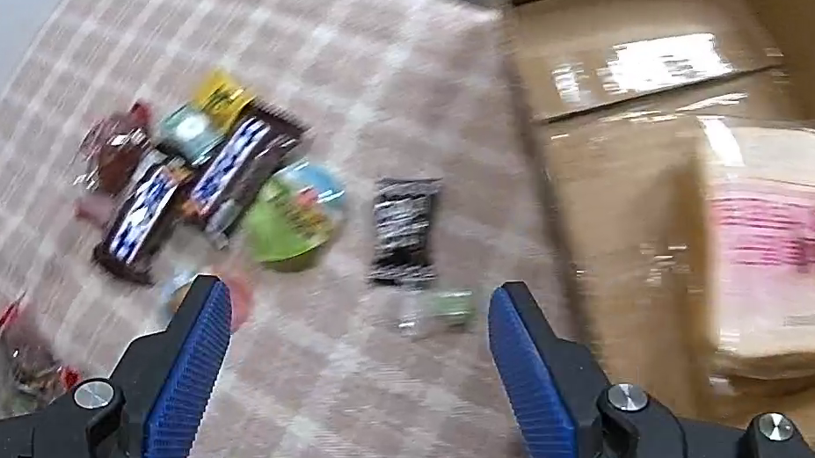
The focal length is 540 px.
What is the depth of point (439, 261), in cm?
24.5
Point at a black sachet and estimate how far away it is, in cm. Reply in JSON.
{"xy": [403, 230], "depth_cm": 24.5}
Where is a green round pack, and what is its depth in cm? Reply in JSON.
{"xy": [295, 217], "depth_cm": 25.0}
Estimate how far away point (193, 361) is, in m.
0.089
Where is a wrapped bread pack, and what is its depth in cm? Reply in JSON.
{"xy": [779, 248], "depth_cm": 16.5}
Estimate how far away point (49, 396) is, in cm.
23.8
